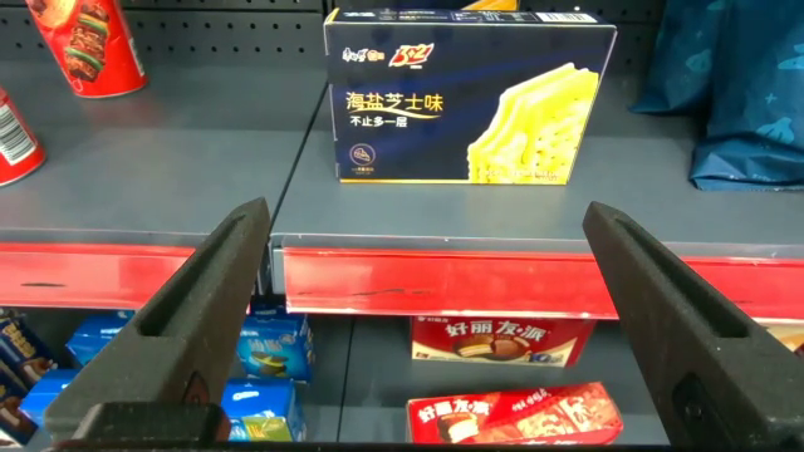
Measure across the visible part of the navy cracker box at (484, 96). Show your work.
Real size ≈ 16.5 cm
Edges: (331, 95), (593, 98)
Size in the image = √((593 - 331)² + (98 - 95)²) = 262 px
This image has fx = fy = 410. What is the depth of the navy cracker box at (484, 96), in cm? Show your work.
Distance from the camera = focal length × real size / size in the image = 410 × 16.5 / 262 = 25.8 cm
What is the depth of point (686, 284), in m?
0.088
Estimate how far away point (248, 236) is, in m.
0.105
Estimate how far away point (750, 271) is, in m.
0.243
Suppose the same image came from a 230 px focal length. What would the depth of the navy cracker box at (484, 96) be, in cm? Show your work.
Distance from the camera = focal length × real size / size in the image = 230 × 16.5 / 262 = 14.5 cm
